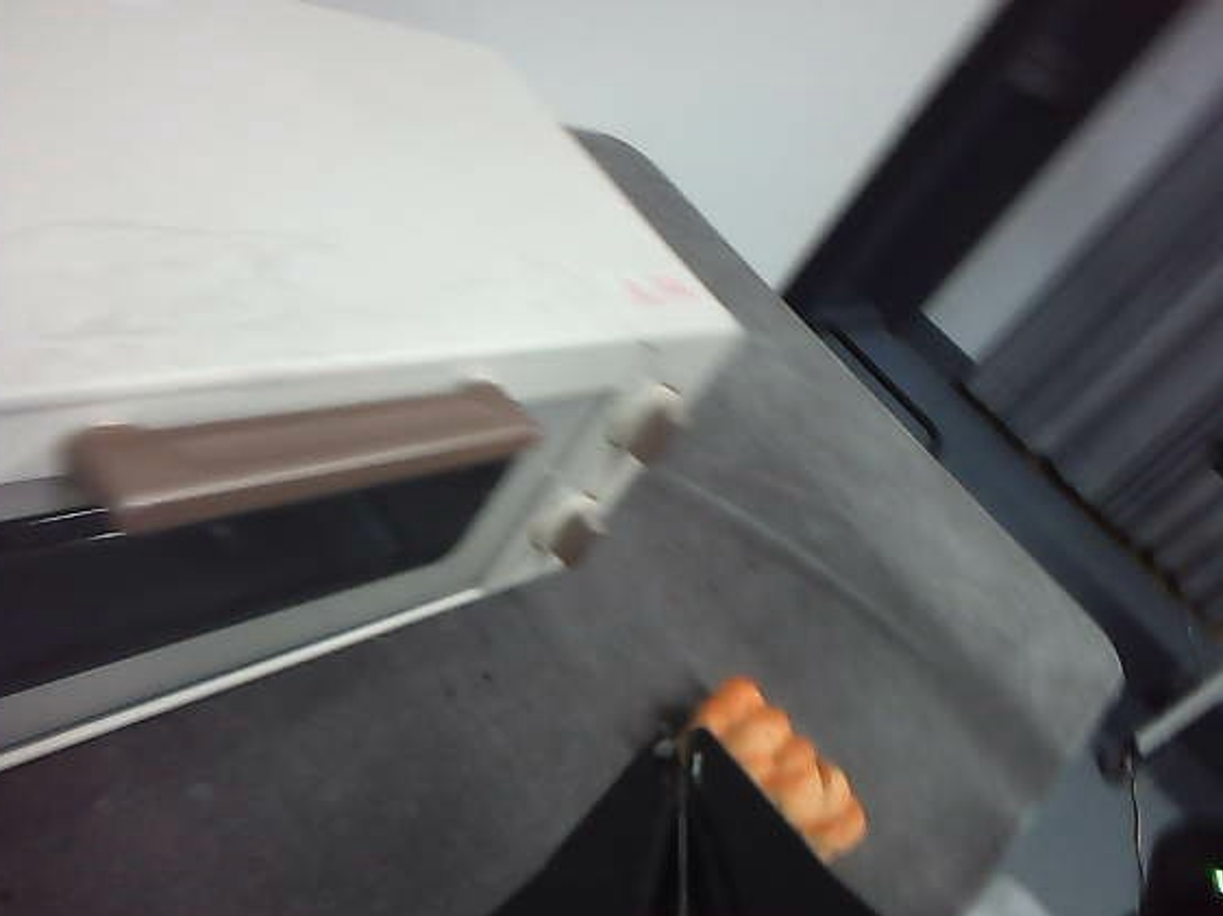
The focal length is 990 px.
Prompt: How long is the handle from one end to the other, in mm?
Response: Around 132mm, longest side.

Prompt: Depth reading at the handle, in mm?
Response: About 231mm from the camera.

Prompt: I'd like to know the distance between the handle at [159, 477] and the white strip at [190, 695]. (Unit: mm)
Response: Just about 175mm.

